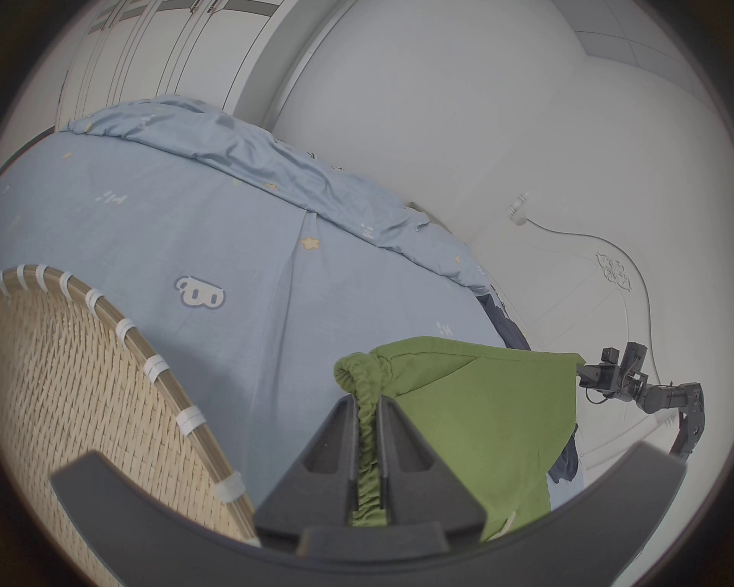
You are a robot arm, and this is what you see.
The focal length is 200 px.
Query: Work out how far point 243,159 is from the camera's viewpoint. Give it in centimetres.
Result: 32.8 centimetres.
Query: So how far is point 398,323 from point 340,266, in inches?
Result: 5.2 inches.
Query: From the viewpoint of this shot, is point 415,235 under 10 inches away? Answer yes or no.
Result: No.
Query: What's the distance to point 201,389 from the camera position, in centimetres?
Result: 11.1 centimetres.
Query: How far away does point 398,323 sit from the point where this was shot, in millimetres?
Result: 307 millimetres.
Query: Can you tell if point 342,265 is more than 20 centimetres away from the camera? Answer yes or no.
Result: Yes.
